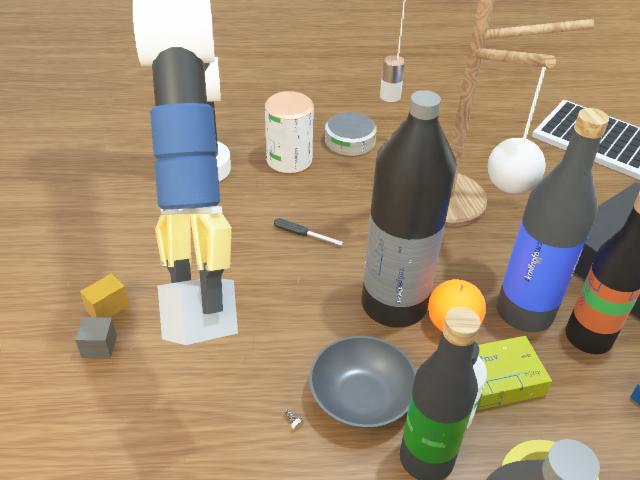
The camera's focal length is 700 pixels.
(1) Which lies at a shorter distance from the camera: the spot at (614, 473) or the can at (350, 134)?
Solution: the spot at (614, 473)
(2) Which lies at a shorter distance from the camera: the spot at (498, 235) or the bottle at (408, 215)?
Solution: the bottle at (408, 215)
(3) Which lies at a shorter distance from the camera: the spot at (288, 326) or the spot at (582, 61)?
Solution: the spot at (288, 326)
(4) Which lies at a shorter distance from the camera: the spot at (117, 478) or the spot at (622, 339)?
Solution: the spot at (117, 478)
(5) Find the distance between the spot at (449, 281) and the camera.
Solution: 87.1 centimeters
(6) At what distance from the camera does the bowl at (362, 381) appear?
Solution: 82.5 centimeters
(7) distance camera the battery at (392, 78)
Solution: 83.3 centimeters
